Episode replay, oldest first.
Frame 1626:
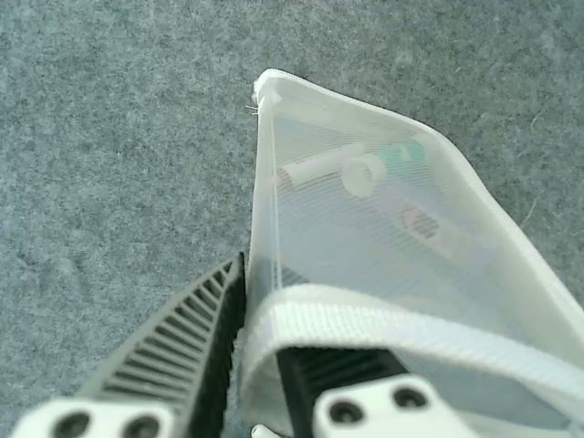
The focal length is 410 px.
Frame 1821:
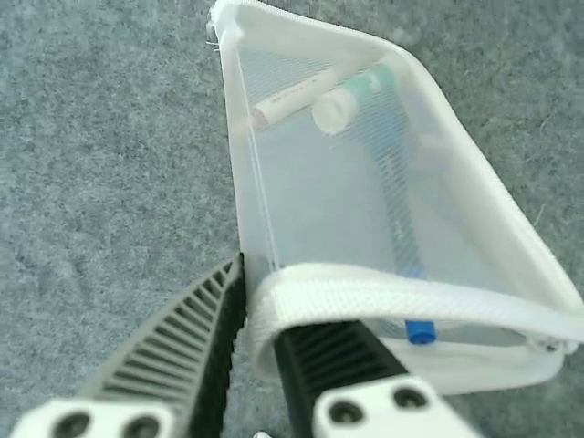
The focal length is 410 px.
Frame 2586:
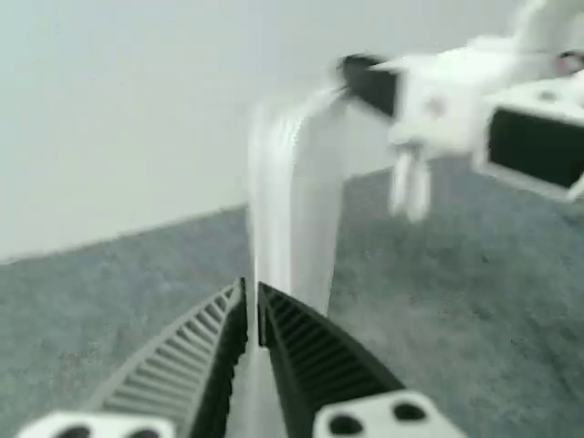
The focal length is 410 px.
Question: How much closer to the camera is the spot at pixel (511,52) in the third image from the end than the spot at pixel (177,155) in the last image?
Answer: 7.7 in.

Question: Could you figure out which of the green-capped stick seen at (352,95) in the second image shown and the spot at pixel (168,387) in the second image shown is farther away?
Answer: The green-capped stick seen at (352,95) in the second image shown.

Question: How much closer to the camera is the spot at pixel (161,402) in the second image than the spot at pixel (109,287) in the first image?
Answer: 7.4 in.

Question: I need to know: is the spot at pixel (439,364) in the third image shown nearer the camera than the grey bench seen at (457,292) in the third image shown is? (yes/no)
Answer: Yes.

